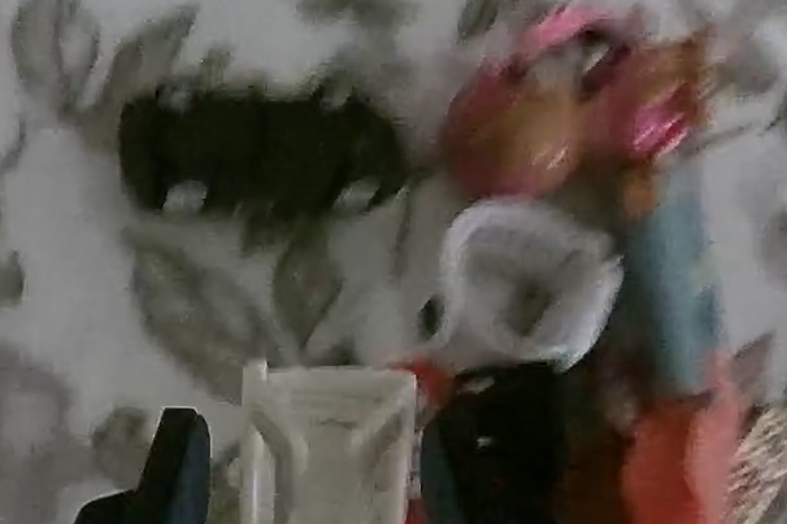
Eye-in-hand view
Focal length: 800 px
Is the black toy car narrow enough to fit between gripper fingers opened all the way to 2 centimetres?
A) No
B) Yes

A

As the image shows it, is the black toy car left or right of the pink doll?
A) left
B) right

A

